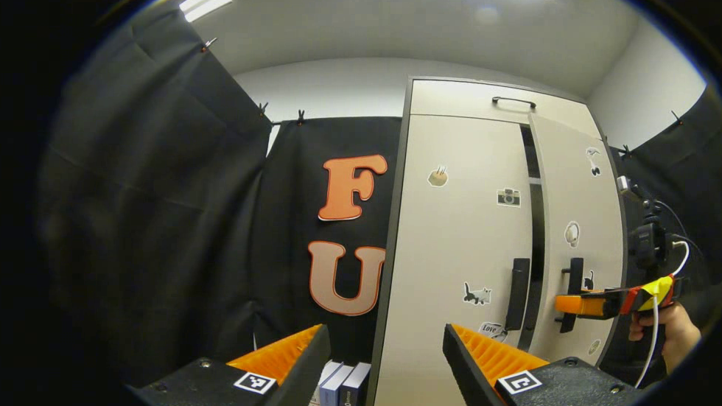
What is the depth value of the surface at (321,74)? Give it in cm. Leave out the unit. 194.6
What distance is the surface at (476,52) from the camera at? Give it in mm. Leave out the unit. 1592
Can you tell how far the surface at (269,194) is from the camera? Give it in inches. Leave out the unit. 37.4
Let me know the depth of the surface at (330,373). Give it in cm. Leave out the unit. 40.8
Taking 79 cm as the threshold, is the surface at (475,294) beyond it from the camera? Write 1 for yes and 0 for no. 0
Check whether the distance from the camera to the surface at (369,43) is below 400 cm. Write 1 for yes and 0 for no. 1
